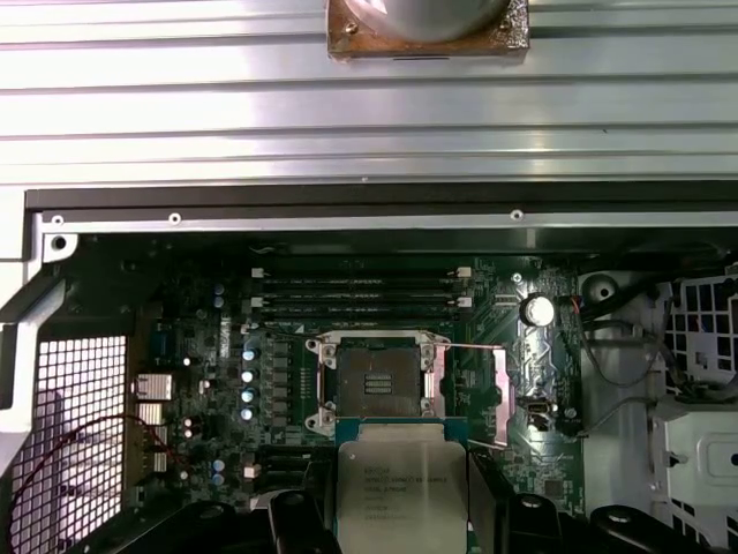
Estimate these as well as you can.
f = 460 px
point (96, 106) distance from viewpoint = 37.0 centimeters
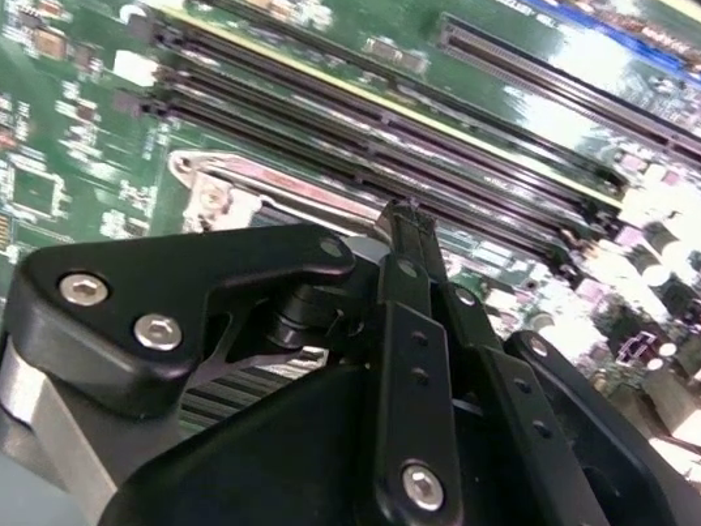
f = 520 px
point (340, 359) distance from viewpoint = 11.1 centimeters
